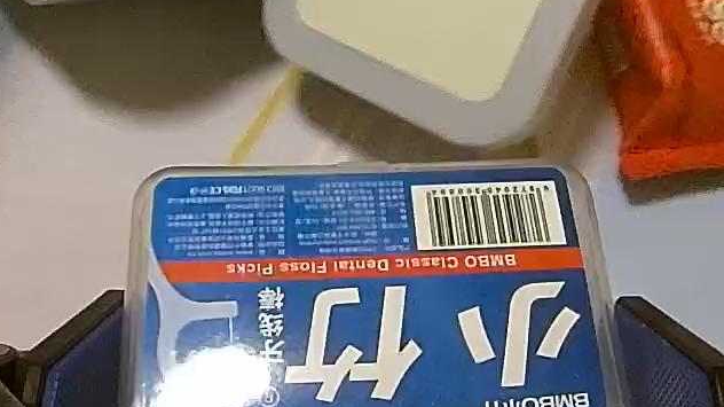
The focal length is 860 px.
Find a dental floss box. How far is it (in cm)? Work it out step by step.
Location: (377, 307)
Endpoints: (122, 332), (609, 323)
Apparent size = √((609 − 122)² + (332 − 323)²) = 487 px
Real size ≈ 7.0 cm
Distance from the camera = focal length × real size / apparent size = 860 × 7.0 / 487 = 12.4 cm
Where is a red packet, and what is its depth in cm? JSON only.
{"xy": [693, 65], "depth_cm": 18.7}
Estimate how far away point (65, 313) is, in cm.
17.3
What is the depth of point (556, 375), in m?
0.11
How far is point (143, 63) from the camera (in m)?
0.21
